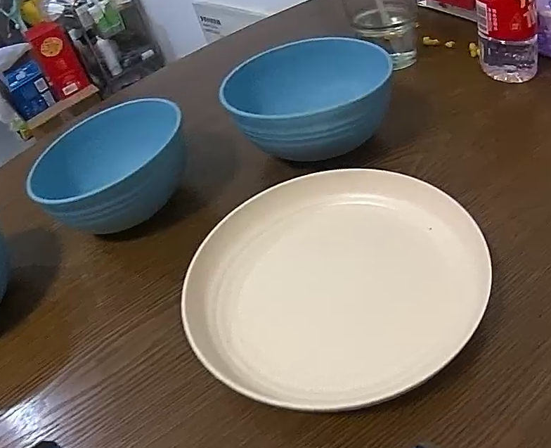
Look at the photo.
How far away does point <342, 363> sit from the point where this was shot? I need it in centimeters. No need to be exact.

30 centimeters.

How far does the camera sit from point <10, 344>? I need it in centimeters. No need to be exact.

Around 39 centimeters.

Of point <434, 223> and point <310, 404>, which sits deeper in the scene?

I'd go with point <434, 223>.

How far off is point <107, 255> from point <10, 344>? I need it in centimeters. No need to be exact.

My estimate is 11 centimeters.

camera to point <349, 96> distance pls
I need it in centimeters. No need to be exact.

About 49 centimeters.

